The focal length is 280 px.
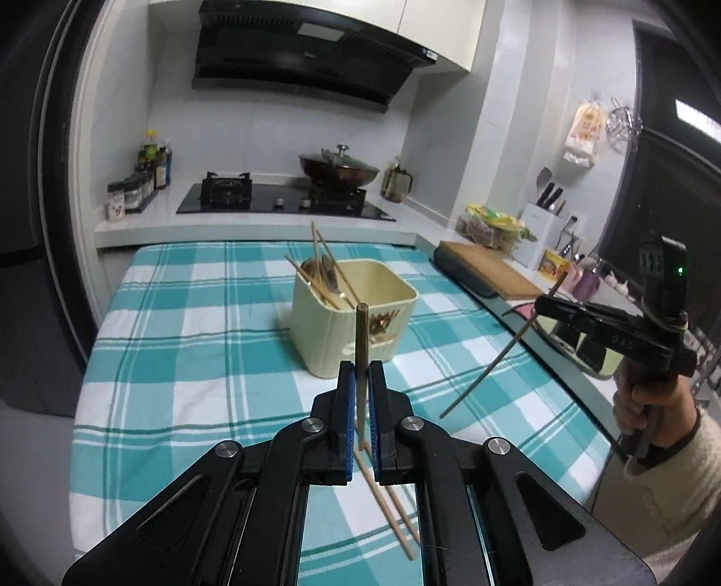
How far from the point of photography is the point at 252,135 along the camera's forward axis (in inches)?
40.02

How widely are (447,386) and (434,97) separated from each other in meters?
1.303

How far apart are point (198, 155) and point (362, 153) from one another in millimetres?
798

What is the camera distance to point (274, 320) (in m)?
0.481

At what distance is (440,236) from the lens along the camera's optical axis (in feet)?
3.209

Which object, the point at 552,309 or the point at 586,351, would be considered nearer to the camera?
the point at 552,309

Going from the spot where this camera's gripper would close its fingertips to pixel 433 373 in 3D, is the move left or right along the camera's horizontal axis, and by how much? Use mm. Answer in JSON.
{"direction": "right", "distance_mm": 130}

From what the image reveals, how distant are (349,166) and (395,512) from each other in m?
0.974

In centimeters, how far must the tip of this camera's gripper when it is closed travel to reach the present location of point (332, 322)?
21.4

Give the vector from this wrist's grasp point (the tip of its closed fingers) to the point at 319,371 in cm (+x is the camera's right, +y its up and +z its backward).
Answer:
(-5.5, -7.1, -25.9)

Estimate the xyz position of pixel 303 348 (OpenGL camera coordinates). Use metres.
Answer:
(-0.083, -0.075, -0.410)

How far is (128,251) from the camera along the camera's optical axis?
567 mm

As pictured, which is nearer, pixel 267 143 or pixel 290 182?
pixel 267 143

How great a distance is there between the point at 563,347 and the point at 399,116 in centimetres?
131.4

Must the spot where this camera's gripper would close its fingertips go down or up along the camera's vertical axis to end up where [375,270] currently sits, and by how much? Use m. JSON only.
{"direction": "up", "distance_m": 0.083}

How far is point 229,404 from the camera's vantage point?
317 millimetres

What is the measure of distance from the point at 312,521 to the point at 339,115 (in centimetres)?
141.8

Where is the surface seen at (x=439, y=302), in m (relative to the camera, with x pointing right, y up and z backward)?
(0.201, -0.010, -0.673)

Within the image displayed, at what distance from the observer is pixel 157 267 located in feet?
1.714

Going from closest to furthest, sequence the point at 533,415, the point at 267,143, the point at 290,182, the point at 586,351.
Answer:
the point at 533,415 < the point at 586,351 < the point at 267,143 < the point at 290,182

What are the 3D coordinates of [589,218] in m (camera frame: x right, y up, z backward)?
(0.935, 0.322, -0.798)

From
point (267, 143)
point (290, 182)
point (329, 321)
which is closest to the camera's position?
point (329, 321)

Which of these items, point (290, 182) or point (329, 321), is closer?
point (329, 321)

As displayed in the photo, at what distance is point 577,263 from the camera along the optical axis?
83.3 centimetres

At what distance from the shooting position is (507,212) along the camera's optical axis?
1.031 meters

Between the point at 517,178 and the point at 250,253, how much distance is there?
1.064 m

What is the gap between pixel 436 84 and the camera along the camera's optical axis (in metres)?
1.017
